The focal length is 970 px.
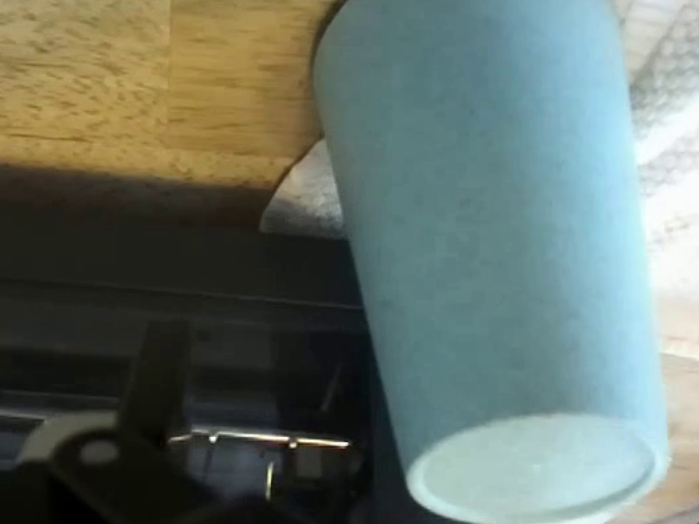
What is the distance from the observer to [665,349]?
1.361 ft

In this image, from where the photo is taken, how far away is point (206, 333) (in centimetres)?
30.5

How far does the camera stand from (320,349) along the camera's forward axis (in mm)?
312

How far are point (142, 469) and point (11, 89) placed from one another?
210mm

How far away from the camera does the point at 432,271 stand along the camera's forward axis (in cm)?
21.9

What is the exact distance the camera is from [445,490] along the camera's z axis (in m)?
0.218

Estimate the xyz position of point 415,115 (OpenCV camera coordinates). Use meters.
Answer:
(0.016, -0.036, 0.235)

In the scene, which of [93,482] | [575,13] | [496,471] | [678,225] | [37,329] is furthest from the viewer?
[678,225]

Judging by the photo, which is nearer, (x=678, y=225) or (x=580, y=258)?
(x=580, y=258)

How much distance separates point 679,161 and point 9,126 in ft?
0.706

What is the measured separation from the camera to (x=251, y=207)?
0.339 m

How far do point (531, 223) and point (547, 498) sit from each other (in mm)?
62

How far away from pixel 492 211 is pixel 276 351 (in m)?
0.113

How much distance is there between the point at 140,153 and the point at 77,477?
0.217m

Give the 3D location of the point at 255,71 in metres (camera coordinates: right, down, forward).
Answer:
(-0.029, -0.057, 0.289)

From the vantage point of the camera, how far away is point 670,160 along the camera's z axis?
1.043 feet

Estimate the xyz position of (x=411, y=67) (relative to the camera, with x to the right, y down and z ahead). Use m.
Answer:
(0.015, -0.048, 0.242)

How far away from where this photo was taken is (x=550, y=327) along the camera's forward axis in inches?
8.07

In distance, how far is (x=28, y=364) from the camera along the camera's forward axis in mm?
308

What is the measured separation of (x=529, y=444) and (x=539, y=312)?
0.027 meters

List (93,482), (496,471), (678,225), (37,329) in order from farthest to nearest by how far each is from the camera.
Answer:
1. (678,225)
2. (37,329)
3. (496,471)
4. (93,482)

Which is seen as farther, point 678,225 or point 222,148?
point 678,225

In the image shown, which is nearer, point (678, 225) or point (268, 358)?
point (268, 358)
